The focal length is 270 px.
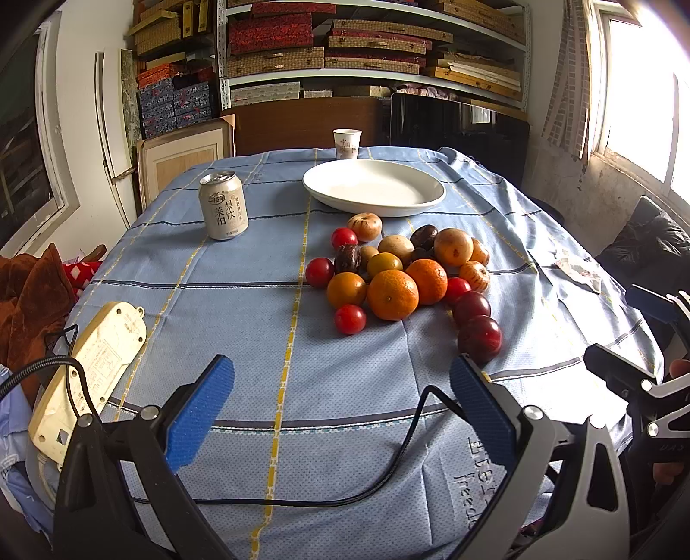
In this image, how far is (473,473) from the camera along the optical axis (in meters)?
0.120

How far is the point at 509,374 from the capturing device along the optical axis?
0.570 ft

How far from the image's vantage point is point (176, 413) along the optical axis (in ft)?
0.207

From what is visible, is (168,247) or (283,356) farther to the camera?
(168,247)

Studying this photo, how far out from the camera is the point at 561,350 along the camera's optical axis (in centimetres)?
20.4

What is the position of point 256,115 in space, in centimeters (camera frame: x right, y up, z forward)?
(-46.4, 92.3, 118.4)

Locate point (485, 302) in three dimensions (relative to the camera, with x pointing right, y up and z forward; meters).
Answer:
(0.135, -0.017, 0.222)

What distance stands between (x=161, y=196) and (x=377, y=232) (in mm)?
504

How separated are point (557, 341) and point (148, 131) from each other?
6.607 ft

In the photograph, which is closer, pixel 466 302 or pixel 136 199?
pixel 466 302

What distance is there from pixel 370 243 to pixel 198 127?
1.415 m

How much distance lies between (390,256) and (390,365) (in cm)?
11.9

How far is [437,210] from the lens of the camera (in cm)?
43.5

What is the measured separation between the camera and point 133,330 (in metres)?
0.201

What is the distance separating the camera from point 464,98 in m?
1.211

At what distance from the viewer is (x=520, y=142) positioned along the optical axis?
1241 mm

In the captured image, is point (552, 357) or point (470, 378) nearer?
point (470, 378)
